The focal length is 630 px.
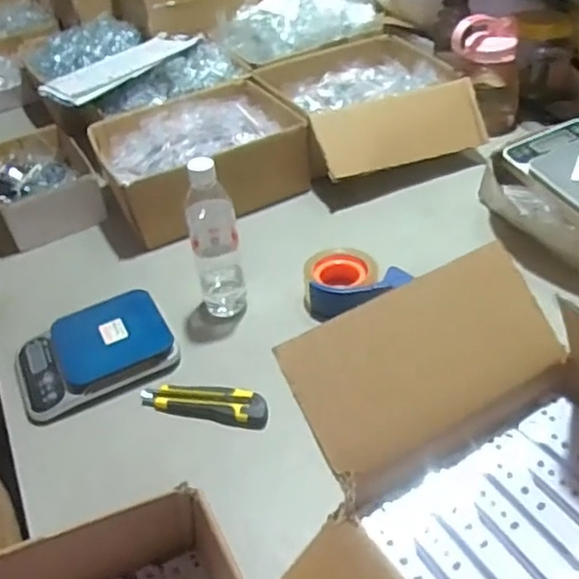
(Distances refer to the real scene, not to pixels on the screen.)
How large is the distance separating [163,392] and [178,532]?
0.265 m

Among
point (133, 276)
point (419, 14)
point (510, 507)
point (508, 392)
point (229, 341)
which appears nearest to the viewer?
point (510, 507)

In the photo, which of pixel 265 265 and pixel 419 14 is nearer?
pixel 265 265

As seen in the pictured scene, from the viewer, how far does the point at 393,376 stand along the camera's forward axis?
507 mm

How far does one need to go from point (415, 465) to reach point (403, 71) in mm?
974

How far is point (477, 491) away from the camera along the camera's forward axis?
1.630 ft

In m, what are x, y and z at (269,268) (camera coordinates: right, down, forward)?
(-0.031, -0.032, 0.952)

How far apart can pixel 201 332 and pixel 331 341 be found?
386 mm

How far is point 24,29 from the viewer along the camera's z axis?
156.0 centimetres

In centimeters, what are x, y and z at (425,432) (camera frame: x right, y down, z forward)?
(10.8, 11.5, 50.7)

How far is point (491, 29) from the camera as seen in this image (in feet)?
3.719

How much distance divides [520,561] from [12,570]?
1.209 ft

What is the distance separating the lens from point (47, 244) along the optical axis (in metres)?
1.053

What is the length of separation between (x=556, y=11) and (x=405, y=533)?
3.731 ft

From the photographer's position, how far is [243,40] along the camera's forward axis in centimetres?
132.0

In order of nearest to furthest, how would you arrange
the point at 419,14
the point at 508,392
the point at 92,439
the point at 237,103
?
the point at 508,392 < the point at 92,439 < the point at 237,103 < the point at 419,14

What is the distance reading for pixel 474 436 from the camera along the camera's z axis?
0.530m

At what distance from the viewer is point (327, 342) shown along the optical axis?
19.69 inches

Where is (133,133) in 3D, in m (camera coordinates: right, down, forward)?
(-0.284, -0.283, 1.127)

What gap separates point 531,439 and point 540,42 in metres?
1.017

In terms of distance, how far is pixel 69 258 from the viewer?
3.304 ft

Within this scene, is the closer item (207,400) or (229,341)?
(207,400)

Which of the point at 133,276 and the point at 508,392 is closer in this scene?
the point at 508,392
